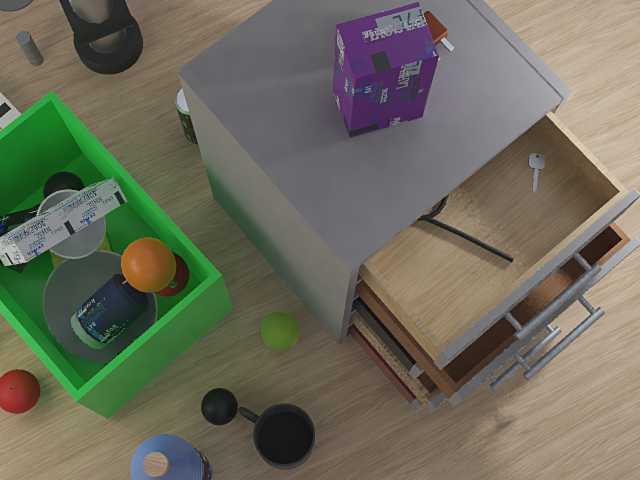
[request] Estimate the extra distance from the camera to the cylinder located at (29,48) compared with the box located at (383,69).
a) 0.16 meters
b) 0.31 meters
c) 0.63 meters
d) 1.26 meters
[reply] c
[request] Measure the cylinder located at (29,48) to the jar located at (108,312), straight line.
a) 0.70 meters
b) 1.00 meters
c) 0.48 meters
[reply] c
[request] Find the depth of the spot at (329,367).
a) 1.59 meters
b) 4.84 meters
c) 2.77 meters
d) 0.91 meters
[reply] a
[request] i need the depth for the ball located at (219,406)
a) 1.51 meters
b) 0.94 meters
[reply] a
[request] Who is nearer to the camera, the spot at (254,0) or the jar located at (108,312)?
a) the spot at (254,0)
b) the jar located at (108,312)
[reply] b
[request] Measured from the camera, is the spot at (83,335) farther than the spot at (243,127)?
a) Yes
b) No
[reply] a
